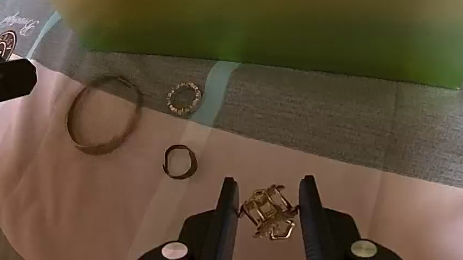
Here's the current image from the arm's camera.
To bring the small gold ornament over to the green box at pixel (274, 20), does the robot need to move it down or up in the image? Up.
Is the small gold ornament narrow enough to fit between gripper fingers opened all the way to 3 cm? Yep.
